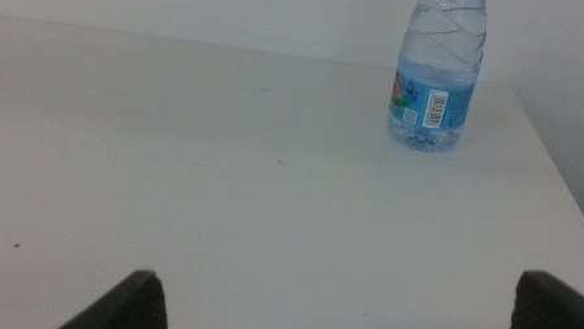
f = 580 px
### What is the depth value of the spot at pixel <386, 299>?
13.2 inches

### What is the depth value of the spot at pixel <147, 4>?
24.2 inches

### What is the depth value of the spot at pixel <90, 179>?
15.9 inches

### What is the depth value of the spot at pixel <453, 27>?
17.1 inches

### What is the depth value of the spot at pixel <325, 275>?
13.8 inches

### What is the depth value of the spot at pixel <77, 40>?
23.4 inches

